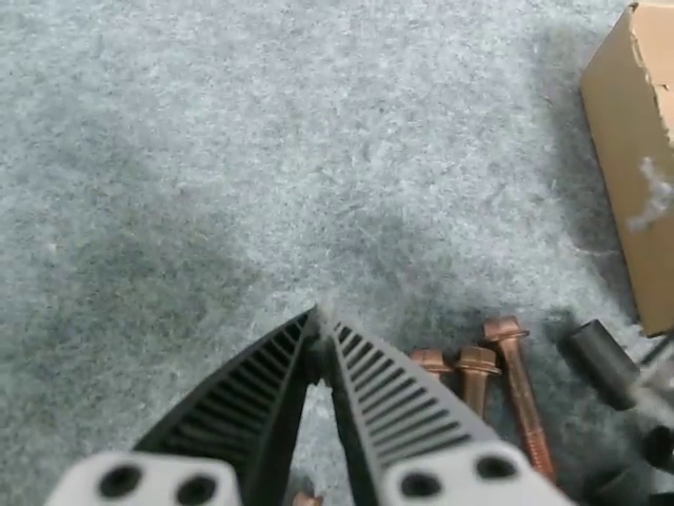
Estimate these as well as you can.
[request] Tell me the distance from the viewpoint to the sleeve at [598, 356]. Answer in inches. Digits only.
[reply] 8
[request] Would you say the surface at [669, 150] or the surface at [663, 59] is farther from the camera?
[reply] surface at [663, 59]
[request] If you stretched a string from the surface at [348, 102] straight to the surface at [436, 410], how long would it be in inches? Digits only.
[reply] 8
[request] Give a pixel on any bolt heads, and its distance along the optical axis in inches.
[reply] [476, 363], 7 inches
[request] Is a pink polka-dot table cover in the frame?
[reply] No
